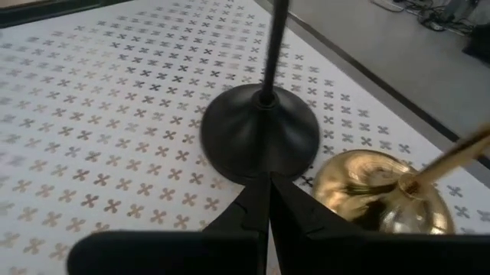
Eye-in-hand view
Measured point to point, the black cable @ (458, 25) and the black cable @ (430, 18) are 230 millimetres apart.
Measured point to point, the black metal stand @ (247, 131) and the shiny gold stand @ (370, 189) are 62 millimetres apart.
